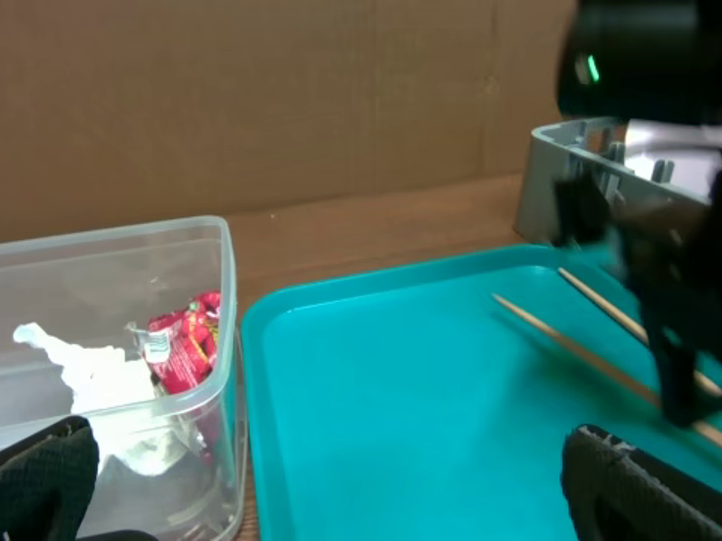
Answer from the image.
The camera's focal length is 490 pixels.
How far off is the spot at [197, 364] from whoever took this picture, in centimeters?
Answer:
28.4 cm
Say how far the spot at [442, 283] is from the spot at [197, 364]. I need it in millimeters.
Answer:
231 mm
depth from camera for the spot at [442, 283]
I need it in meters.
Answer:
0.435 m
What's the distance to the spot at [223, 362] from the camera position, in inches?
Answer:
8.0 in
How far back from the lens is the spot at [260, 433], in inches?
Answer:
11.4 in
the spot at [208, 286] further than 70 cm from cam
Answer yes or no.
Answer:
no
